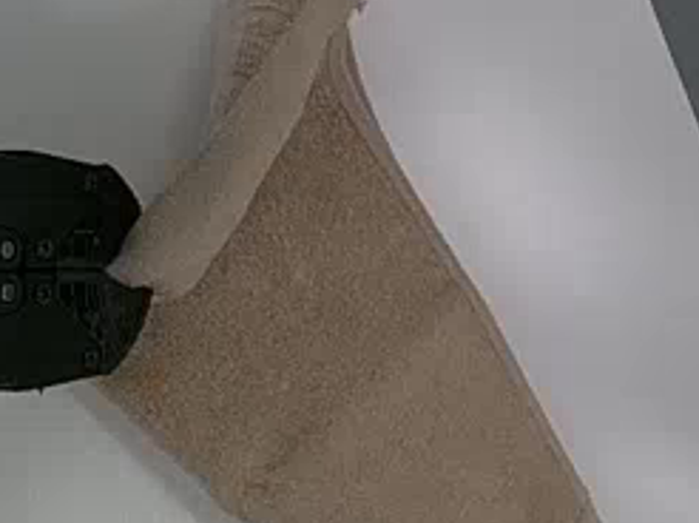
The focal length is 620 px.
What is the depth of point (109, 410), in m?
0.27
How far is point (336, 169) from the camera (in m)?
0.30
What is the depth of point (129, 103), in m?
0.24
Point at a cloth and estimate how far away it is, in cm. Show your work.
Location: (319, 376)
Opposite edges: (123, 406), (461, 272)
Size in the image = √((461 - 123)² + (406 - 272)²) = 364 px
Real size ≈ 18.6 cm
Depth = focal length × real size / size in the image = 620 × 18.6 / 364 = 31.7 cm
